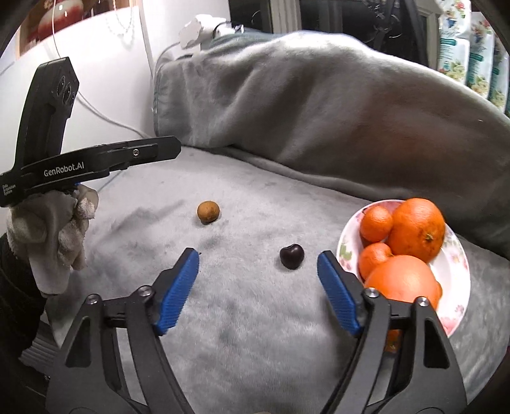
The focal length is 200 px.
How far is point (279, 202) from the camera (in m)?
0.261
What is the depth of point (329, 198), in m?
0.255
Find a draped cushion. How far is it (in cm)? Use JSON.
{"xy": [319, 105], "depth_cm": 21.6}
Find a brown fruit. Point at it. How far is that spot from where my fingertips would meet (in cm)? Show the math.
Where the fingertips would meet: pixel (257, 255), depth: about 12.9 cm
Brown fruit: pixel (208, 211), depth: about 23.6 cm
Forward = object depth - fingertip depth = 23.6 - 12.9 = 10.7 cm
Right of the fingertips: about -6.0 cm
Down from the fingertips: about -2.4 cm
Total distance = sqrt(forward^2 + right^2 + down^2) = sqrt(10.7^2 + (-6.0)^2 + (-2.4)^2) = 12.5 cm
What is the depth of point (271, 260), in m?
0.201
